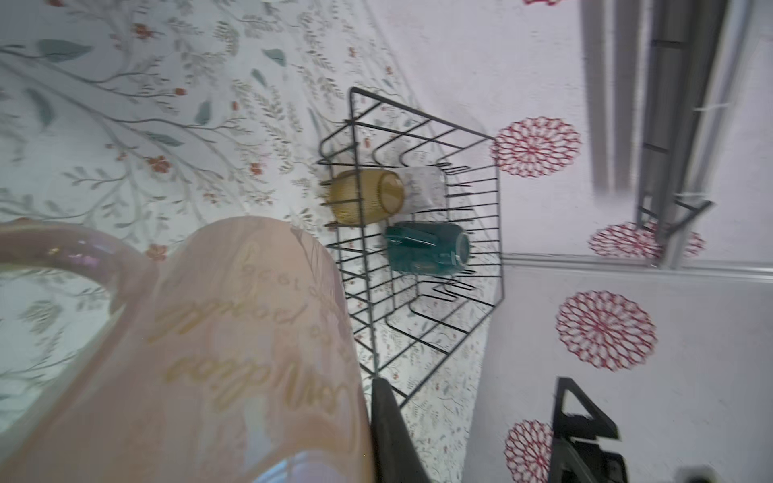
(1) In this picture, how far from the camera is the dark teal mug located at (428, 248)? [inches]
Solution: In this image, the depth of the dark teal mug located at (428, 248) is roughly 15.0 in.
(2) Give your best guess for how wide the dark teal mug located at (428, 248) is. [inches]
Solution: Width-wise, the dark teal mug located at (428, 248) comes in at 2.9 in.
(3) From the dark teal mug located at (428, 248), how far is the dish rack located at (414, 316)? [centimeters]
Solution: The vector from the dark teal mug located at (428, 248) to the dish rack located at (414, 316) has a length of 18.2 cm.
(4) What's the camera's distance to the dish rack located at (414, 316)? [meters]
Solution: From the lens, the dish rack located at (414, 316) is about 0.514 m away.
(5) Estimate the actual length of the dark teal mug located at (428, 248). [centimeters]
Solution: The maximum extent of the dark teal mug located at (428, 248) is roughly 12.1 cm.
